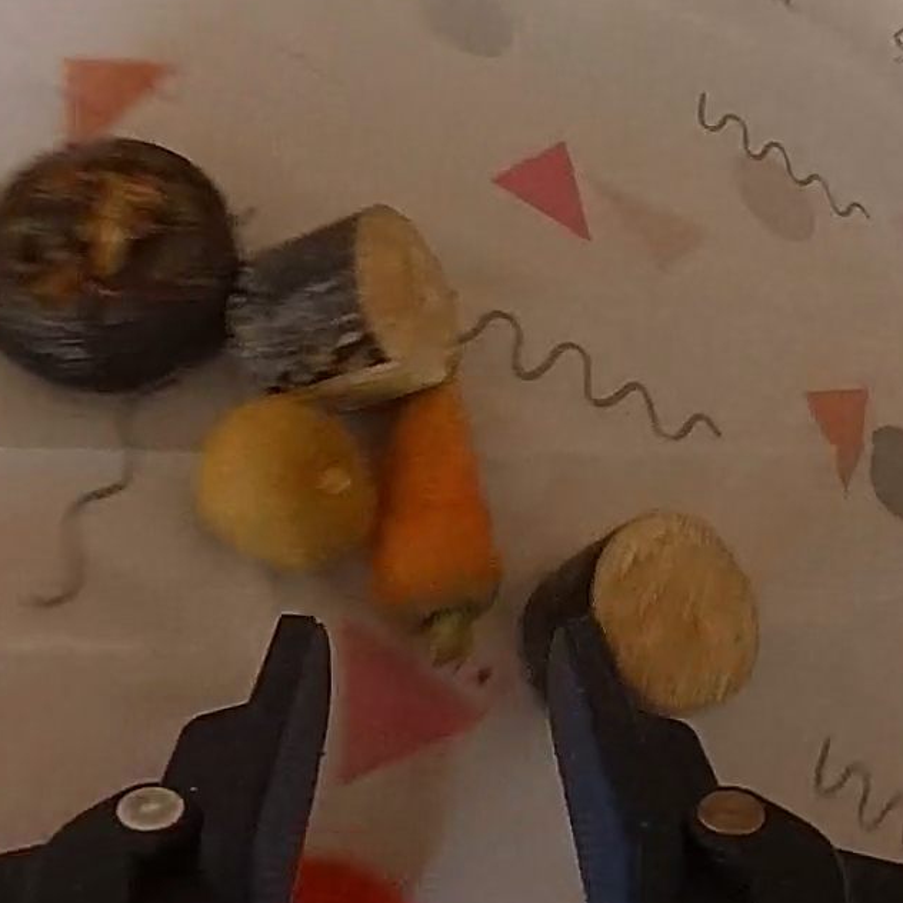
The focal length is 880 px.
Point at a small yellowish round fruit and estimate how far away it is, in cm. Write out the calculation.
Location: (286, 482)
Endpoints: (203, 441), (373, 526)
Span in pixels = sqrt((373 - 203)^2 + (526 - 441)^2) = 190 px
Real span ≈ 3.0 cm
Distance from the camera = focal length * real span / span in pixels = 880 * 3.0 / 190 = 13.9 cm
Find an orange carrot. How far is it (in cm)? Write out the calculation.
Location: (436, 510)
Endpoints: (400, 413), (454, 657)
Span in pixels = sqrt((454 - 400)^2 + (657 - 413)^2) = 250 px
Real span ≈ 4.3 cm
Distance from the camera = focal length * real span / span in pixels = 880 * 4.3 / 250 = 15.1 cm
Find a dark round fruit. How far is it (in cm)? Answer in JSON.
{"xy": [107, 260], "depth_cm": 13.2}
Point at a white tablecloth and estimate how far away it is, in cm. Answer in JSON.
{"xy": [729, 89], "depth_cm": 25.1}
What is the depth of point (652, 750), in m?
0.088
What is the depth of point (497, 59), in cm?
21.8
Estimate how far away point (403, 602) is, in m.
0.140
